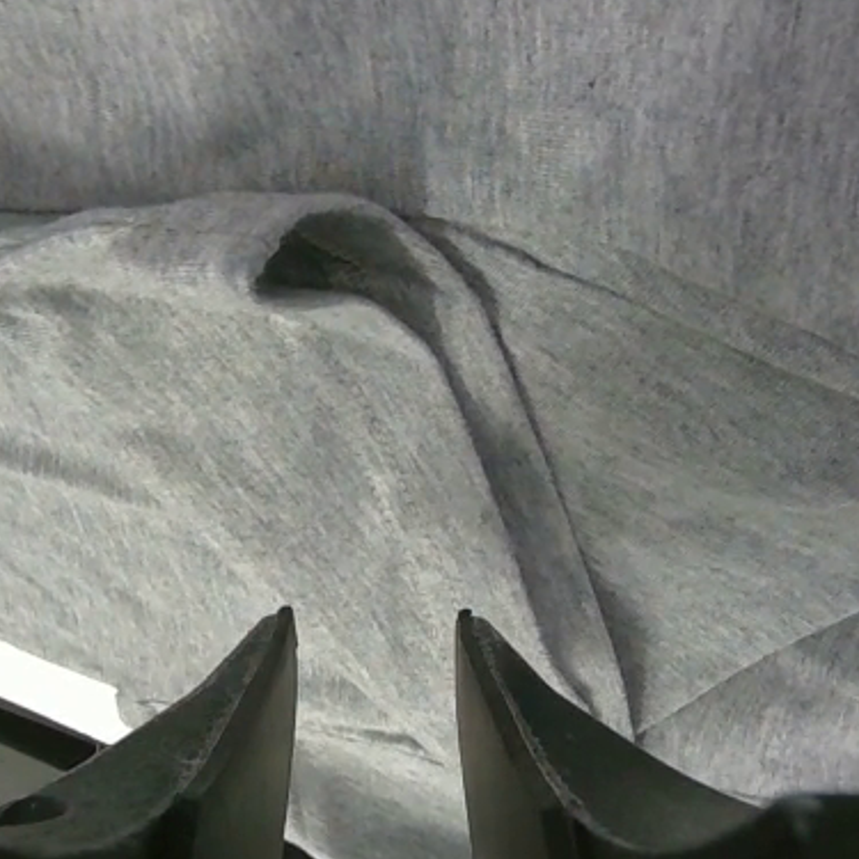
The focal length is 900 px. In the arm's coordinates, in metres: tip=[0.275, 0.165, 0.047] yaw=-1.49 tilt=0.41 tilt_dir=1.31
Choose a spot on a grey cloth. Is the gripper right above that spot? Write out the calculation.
Grey cloth: at (642, 310)
Going straight down, the gripper lands at: (438, 517)
Offset right in the image ≈ 0.030 m
Offset up in the image ≈ 0.048 m
Image right, in the arm's axes = (cos(yaw), sin(yaw)) = (cos(-1.49), sin(-1.49)) = (0.081, -0.997)
Image up, in the arm's axes = (-sin(yaw), cos(yaw)) = (0.997, 0.081)
Move = offset right × image right + offset up × image up = 0.030 × (0.081, -0.997) + 0.048 × (0.997, 0.081) = (0.050, -0.026) m
New position = tip + move = (0.275, 0.165) + (0.050, -0.026) = (0.325, 0.139) m
Length of the move = √(0.050² + (-0.026)²) = 0.056 m
Lined up (within 0.02 m)? 0.056 ≥ 0.02, so no
